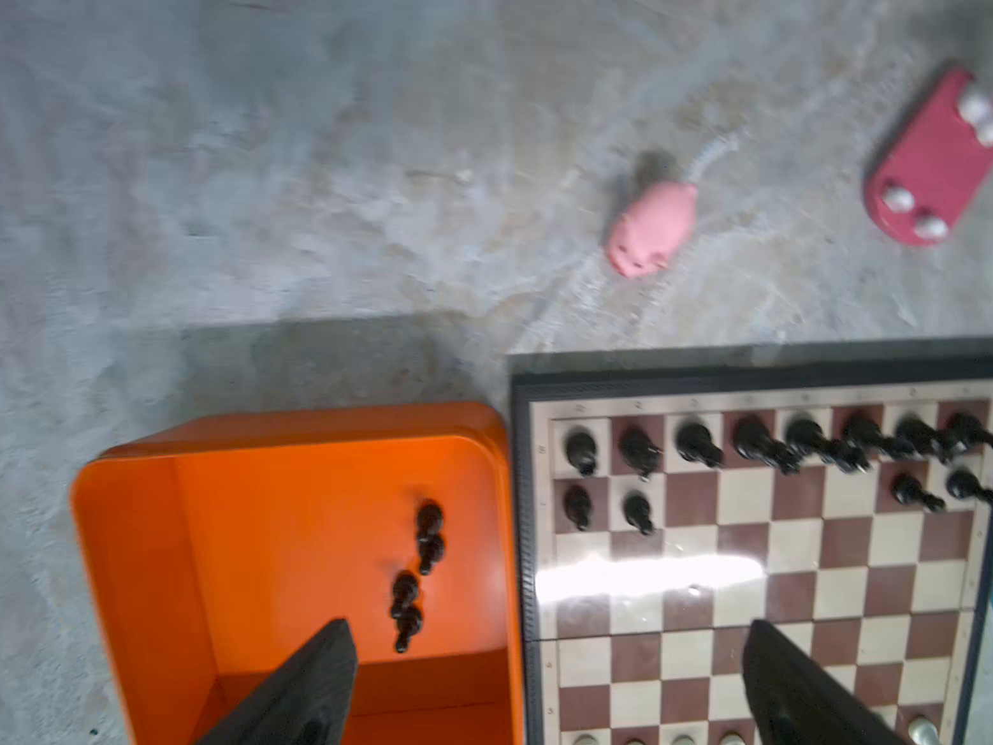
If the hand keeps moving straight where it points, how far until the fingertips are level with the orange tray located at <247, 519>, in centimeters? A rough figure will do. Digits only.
13

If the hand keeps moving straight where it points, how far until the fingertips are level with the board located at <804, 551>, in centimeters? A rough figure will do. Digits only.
12

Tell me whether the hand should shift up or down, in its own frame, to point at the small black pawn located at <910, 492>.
down

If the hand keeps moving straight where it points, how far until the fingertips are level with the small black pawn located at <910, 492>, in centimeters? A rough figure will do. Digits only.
13

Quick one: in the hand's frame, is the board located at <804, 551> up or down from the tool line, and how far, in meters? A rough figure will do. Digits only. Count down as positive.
0.10

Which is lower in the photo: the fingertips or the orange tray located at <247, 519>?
the fingertips

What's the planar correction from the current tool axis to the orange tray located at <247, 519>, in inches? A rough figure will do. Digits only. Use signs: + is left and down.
7, 3

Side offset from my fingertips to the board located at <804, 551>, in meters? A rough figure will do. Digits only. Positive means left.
-0.15

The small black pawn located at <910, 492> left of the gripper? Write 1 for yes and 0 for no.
0

